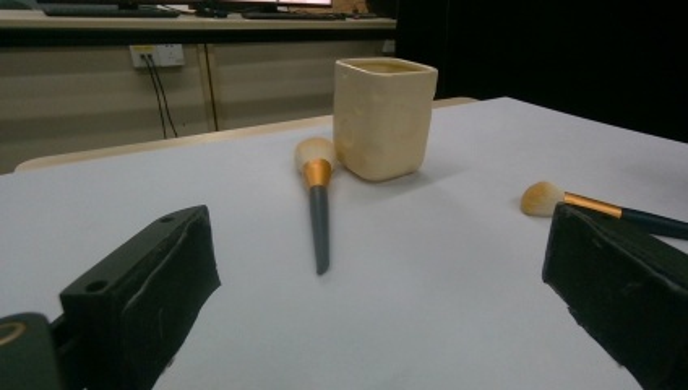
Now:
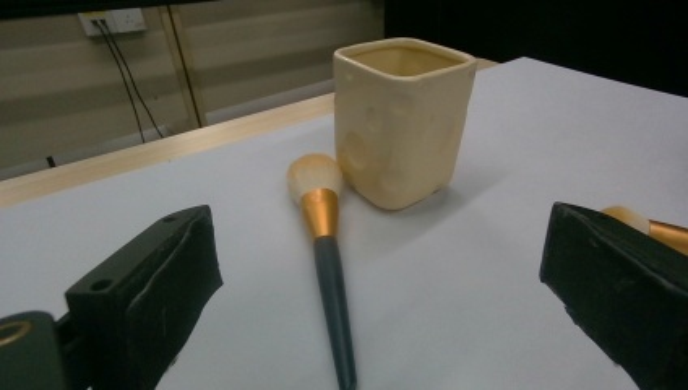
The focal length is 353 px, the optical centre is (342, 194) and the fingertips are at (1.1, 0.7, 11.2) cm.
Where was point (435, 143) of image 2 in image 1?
[406, 128]
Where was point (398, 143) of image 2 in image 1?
[376, 123]
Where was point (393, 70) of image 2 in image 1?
[375, 71]
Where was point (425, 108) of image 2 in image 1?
[397, 97]
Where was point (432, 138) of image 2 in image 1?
[403, 123]
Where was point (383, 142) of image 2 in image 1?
[366, 122]
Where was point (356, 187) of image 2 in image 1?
[347, 165]
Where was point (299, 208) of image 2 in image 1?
[301, 174]
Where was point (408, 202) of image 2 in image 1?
[385, 175]
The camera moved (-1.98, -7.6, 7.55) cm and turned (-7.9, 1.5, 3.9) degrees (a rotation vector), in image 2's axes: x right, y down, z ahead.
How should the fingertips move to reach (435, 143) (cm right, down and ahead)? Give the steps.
In image 1: (406, 128)
Lens distortion: small
With the camera's turn undone = (406, 128) rotated by (7.9, -1.5, -3.9) degrees = (392, 72)
Disparity in y = 72 − 143 = -71 px
Pixels from centre = 72 − 194 = -122 px
Depth = (focal length × move down − pixels from centre × move ahead) ÷ disparity = (353 × (-7.6) − (-122) × 7.55) ÷ (-71) = (-2682.8 − (-921.1)) ÷ (-71) = -1761.7 ÷ (-71) = 24.8 cm
Right of the camera = (x − centre x) × depth ÷ focal length = (435 − 342) × 24.8 ÷ 353 = 6.5 cm
Down from the camera = (y − centre y) × depth ÷ focal length = (143 − 194) × 24.8 ÷ 353 = -3.6 cm
From the fingertips = (right, down, depth) − fingertips = (6.5, -3.6, 24.8) − (1.1, 0.7, 11.2) = (5.4, -4.3, 13.6) cm
Between the fingers? no
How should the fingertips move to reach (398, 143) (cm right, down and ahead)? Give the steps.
In image 1: (376, 123)
Lens distortion: small
With the camera's turn undone = (376, 123) rotated by (7.9, -1.5, -3.9) degrees = (361, 69)
Disparity in y = 69 − 143 = -74 px
Pixels from centre = 69 − 194 = -125 px
Depth = (focal length × move down − pixels from centre × move ahead) ÷ disparity = (353 × (-7.6) − (-125) × 7.55) ÷ (-74) = (-2682.8 − (-943.75)) ÷ (-74) = -1739.05 ÷ (-74) = 23.5 cm
Right of the camera = (x − centre x) × depth ÷ focal length = (398 − 342) × 23.5 ÷ 353 = 3.7 cm
Down from the camera = (y − centre y) × depth ÷ focal length = (143 − 194) × 23.5 ÷ 353 = -3.4 cm
From the fingertips = (right, down, depth) − fingertips = (3.7, -3.4, 23.5) − (1.1, 0.7, 11.2) = (2.6, -4.1, 12.3) cm
Between the fingers? no
